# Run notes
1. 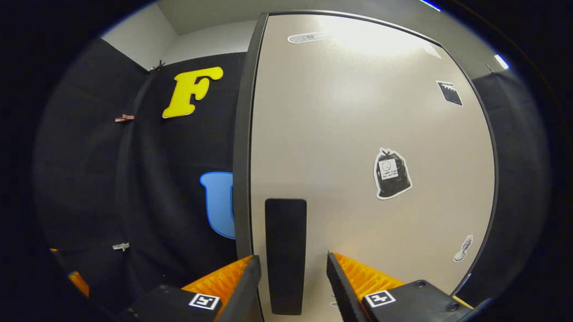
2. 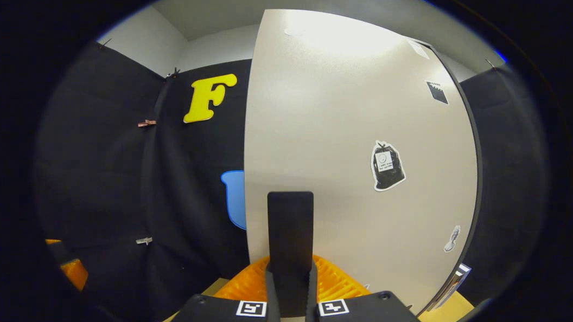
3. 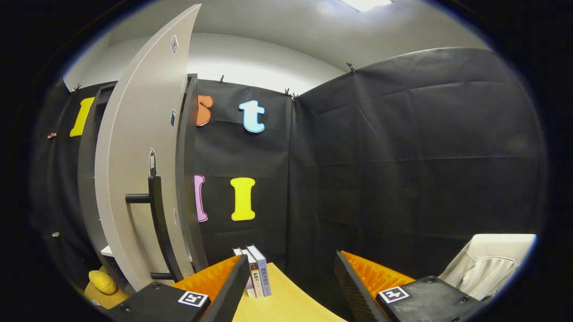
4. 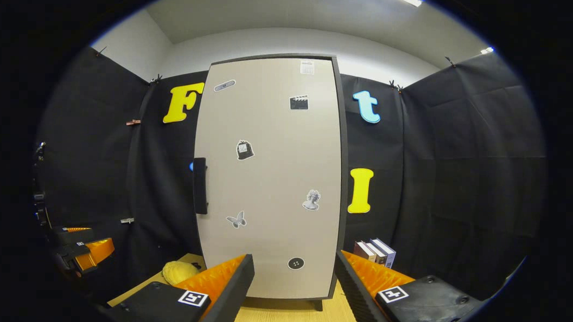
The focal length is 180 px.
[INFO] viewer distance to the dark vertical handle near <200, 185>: 36 cm
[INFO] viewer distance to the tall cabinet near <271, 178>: 38 cm
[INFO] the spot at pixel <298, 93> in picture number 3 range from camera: 137 cm
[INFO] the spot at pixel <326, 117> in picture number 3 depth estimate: 91 cm
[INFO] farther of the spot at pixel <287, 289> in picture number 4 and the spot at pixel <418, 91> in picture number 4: the spot at pixel <418, 91> in picture number 4
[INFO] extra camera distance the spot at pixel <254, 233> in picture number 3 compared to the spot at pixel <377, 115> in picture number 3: 37 cm
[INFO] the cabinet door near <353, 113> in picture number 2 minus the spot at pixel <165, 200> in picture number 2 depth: -54 cm
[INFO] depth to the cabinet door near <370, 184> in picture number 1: 14 cm
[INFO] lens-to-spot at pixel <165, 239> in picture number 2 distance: 63 cm
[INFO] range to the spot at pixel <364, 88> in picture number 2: 14 cm
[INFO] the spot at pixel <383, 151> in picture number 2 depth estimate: 14 cm
